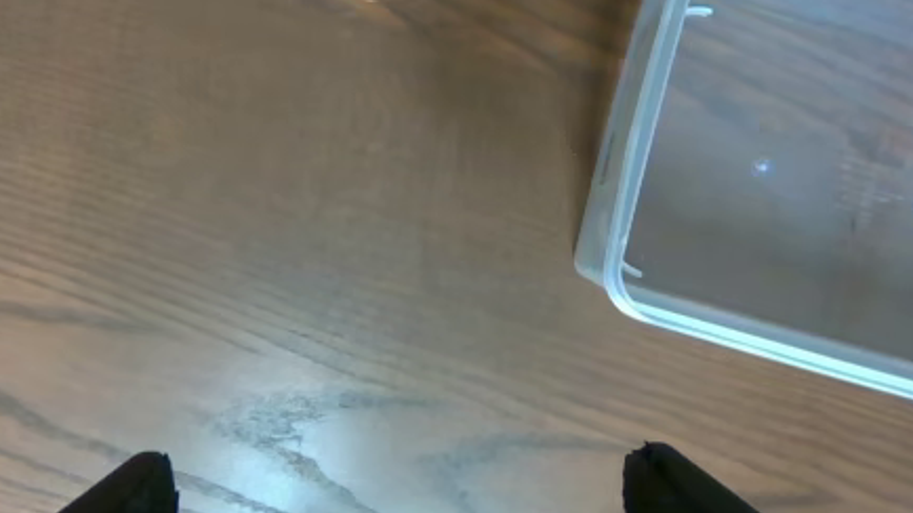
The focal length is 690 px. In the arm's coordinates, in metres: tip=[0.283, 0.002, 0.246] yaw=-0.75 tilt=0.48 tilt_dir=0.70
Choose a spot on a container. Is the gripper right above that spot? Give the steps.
Container: at (840, 221)
Where the gripper would land: (392, 313)
Gap right in the picture ~ 0.238 m
Gap up in the picture ~ 0.051 m
Picture right, in the arm's axes = (cos(yaw), sin(yaw)) = (cos(-0.75), sin(-0.75)) = (0.732, -0.682)
Picture up, in the arm's axes = (-sin(yaw), cos(yaw)) = (0.682, 0.732)
Move = gap right * picture right + gap up * picture up = 0.238 * (0.732, -0.682) + 0.051 * (0.682, 0.732) = (0.209, -0.125) m
New position = tip + move = (0.283, 0.002) + (0.209, -0.125) = (0.492, -0.123) m
Length of the move = sqrt(0.209**2 + (-0.125)**2) = 0.244 m
Lined up (within 0.02 m)? 0.244 >= 0.02, so no
